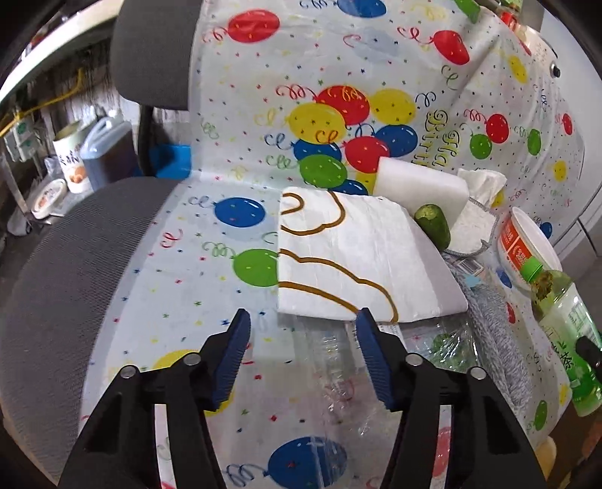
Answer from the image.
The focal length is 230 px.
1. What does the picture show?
Two black gripper fingers reach over a balloon-print plastic sheet holding a folded white cloth with brown wavy lines, a white block, a dark green item and a green-capped bottle, with grey chairs nearby.
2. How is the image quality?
The scene is evenly lit and mostly clear, with some glare on the shiny plastic.
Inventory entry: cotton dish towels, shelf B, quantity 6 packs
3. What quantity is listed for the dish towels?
6 packs
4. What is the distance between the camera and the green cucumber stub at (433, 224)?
~7.6 inches.
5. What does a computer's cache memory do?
It keeps frequently used data close to the processor so it can be reached faster.
